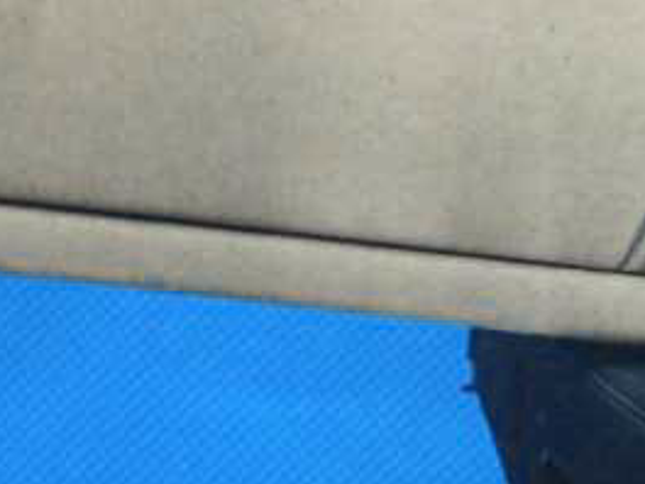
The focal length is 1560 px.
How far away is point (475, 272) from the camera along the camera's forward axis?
11.3 cm

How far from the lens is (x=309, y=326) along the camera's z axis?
0.640 ft

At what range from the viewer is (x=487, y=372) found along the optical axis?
159 mm

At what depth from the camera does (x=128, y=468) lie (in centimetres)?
19.4

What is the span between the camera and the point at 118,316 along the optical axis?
7.62 inches

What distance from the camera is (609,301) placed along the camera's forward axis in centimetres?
11.6
